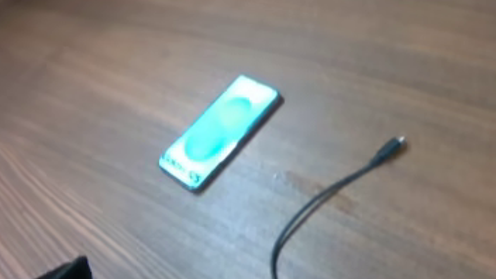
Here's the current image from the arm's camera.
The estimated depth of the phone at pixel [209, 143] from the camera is 20 inches.
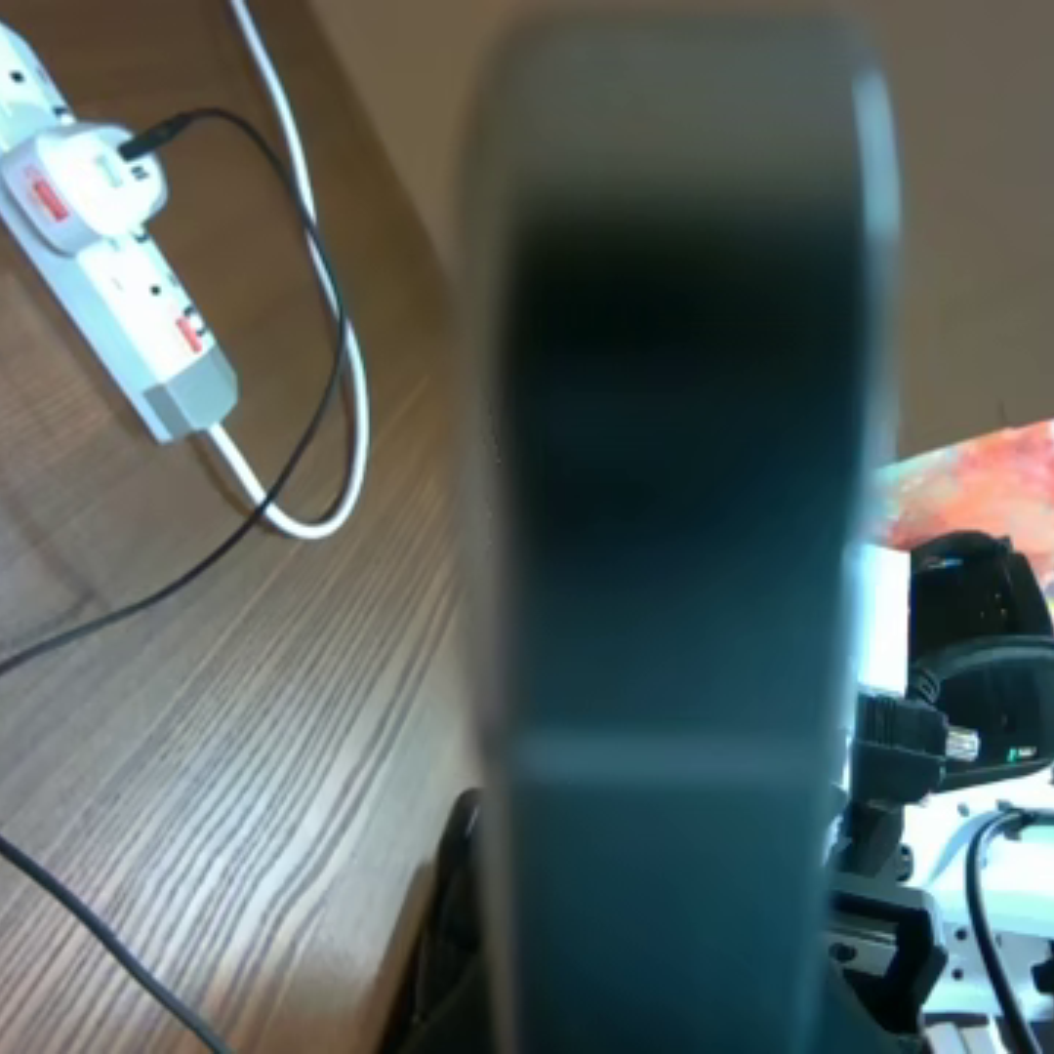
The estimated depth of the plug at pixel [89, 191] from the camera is 16 inches.
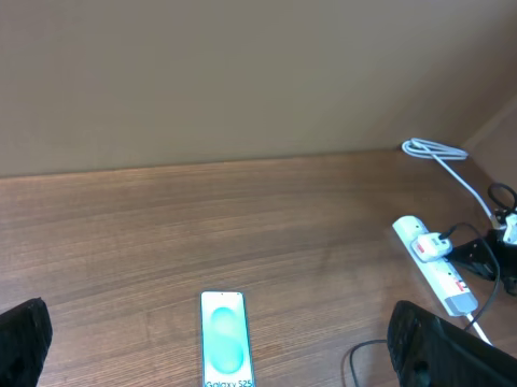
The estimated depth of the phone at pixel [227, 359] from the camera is 19 inches.
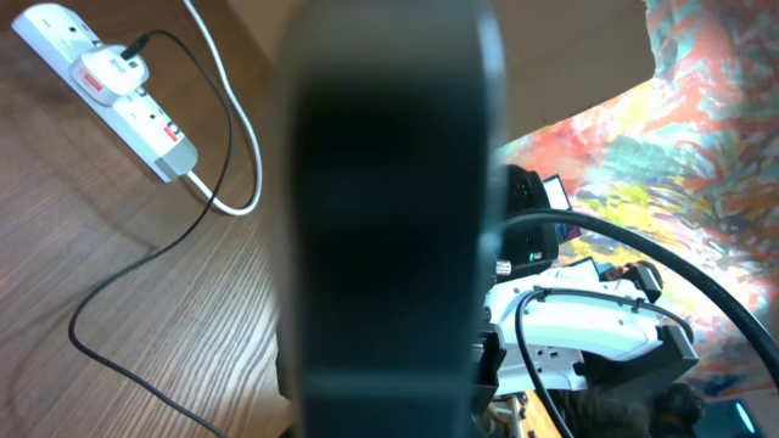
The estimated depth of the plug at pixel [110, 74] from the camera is 15 inches.
